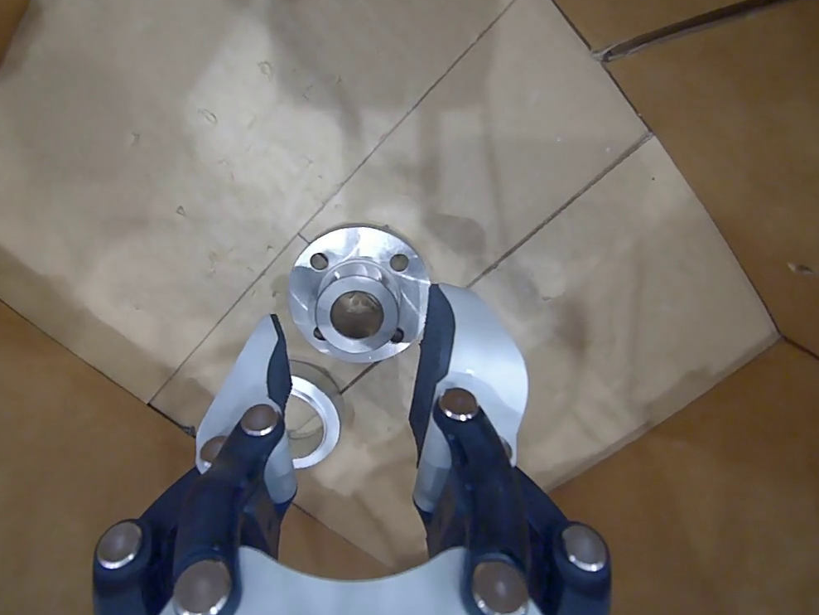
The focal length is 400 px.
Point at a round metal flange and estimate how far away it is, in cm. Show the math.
Position in the image: (358, 302)
Opposite edges: (347, 361), (368, 226)
Span in the image = sqrt((368 - 347)^2 + (361 - 226)^2) = 137 px
Physical span: about 5.7 cm
Distance = focal length * physical span / span in the image = 400 * 5.7 / 137 = 16.6 cm
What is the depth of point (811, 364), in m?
0.147
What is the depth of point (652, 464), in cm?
17.2
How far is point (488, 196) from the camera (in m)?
0.147
